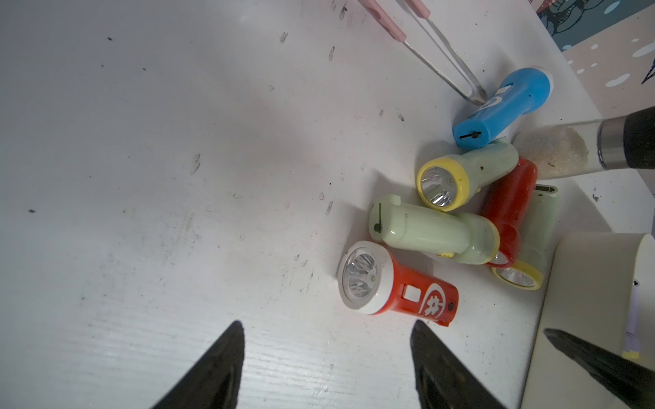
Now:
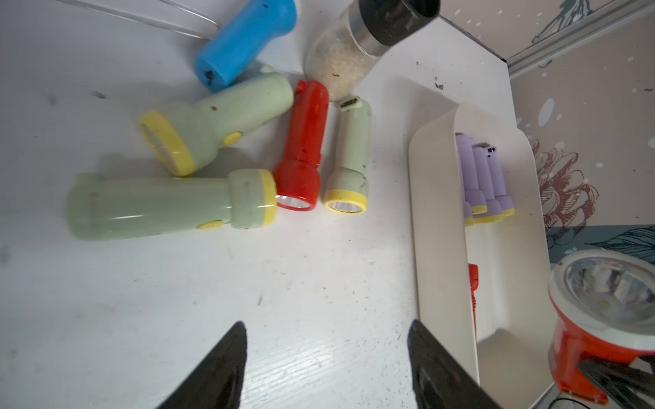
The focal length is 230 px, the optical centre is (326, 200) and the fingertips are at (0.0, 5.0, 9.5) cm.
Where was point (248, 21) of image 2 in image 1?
[516, 103]
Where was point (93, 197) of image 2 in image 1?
[406, 217]
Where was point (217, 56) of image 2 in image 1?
[494, 123]
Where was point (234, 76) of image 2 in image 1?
[491, 141]
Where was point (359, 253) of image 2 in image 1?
[496, 319]
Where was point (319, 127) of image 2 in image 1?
[524, 201]
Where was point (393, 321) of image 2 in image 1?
[500, 398]
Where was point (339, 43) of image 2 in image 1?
[567, 142]
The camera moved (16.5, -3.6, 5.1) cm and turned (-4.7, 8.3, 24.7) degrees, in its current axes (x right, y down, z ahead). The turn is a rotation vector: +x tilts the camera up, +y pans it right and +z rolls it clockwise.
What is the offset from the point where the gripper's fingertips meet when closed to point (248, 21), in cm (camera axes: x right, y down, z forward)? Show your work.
In image 1: (516, 103)
Lens distortion: small
Corrected for the turn = (516, 103) rotated by (4.7, -8.3, -24.7) degrees = (417, 28)
Parallax in x = 417 - 248 = 169 px
Pixels from centre = 417 - 326 = 91 px
Depth = (focal length * move right - pixels from centre * move ahead) / parallax = (230 * 16.5 - 91 * 5.1) / 169 = (3795 - 464.1) / 169 = 3330.9 / 169 = 19.7 cm
Right of the camera ~ -6.7 cm
Down from the camera ~ -14.3 cm
Offset = (right, down, depth) - fingertips = (-6.7, -14.3, 19.7) - (0.0, 5.0, 9.5) = (-6.7, -19.3, 10.2) cm
Is that point where the fingertips would close? no
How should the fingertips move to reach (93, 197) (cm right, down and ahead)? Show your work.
In image 1: (406, 217)
Lens distortion: small
Corrected for the turn = (406, 217) rotated by (4.7, -8.3, -24.7) degrees = (367, 172)
Parallax in x = 367 - 93 = 274 px
Pixels from centre = 367 - 326 = 41 px
Depth = (focal length * move right - pixels from centre * move ahead) / parallax = (230 * 16.5 - 41 * 5.1) / 274 = (3795 - 209.1) / 274 = 3585.9 / 274 = 13.1 cm
Right of the camera = (x - centre x) * depth / focal length = (93 - 326) * 13.1 / 230 = -13.3 cm
Down from the camera = (y - centre y) * depth / focal length = (197 - 200) * 13.1 / 230 = -0.2 cm
Offset = (right, down, depth) - fingertips = (-13.3, -0.2, 13.1) - (0.0, 5.0, 9.5) = (-13.3, -5.2, 3.6) cm
Is that point where the fingertips would close? no
